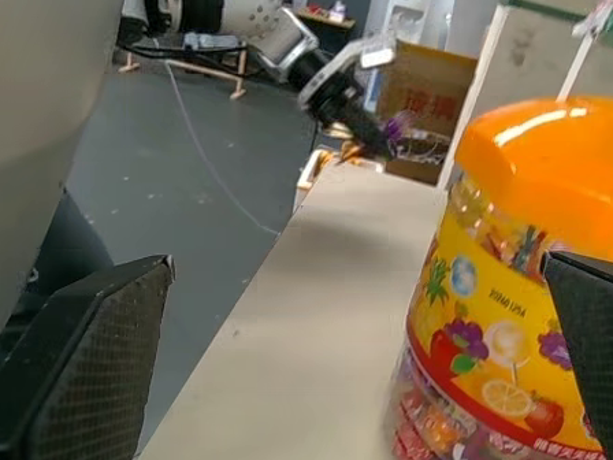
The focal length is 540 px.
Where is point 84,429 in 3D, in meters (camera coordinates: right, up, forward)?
(-0.027, -0.024, 0.067)

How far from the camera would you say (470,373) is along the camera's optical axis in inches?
9.97

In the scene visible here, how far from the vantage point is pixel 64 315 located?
0.240ft

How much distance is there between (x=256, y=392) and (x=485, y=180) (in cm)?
20.0

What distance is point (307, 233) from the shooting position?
51.7 cm

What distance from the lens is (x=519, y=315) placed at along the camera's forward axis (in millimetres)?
229

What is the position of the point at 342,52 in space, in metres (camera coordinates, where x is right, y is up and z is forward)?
(0.035, 0.171, 0.518)

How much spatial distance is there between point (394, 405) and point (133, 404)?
0.879 ft

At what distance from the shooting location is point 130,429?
0.269 ft

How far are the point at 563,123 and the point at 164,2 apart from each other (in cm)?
34.9

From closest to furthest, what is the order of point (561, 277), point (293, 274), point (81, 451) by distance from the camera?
point (81, 451), point (561, 277), point (293, 274)

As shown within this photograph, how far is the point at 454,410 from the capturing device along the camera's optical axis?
0.27 meters

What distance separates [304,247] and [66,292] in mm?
417

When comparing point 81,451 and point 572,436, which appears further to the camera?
point 572,436

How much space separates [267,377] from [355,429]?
6.6 cm

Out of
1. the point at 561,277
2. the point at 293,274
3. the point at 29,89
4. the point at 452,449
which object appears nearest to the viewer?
the point at 561,277

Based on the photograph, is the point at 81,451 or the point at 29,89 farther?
the point at 29,89

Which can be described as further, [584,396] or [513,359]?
[513,359]

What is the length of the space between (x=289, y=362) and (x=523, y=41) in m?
0.89

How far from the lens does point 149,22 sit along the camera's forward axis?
0.46 meters

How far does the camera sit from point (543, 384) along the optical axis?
0.23 metres

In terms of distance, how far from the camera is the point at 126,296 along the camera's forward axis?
0.08 meters

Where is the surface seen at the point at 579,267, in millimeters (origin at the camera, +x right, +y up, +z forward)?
(47, -7, 90)
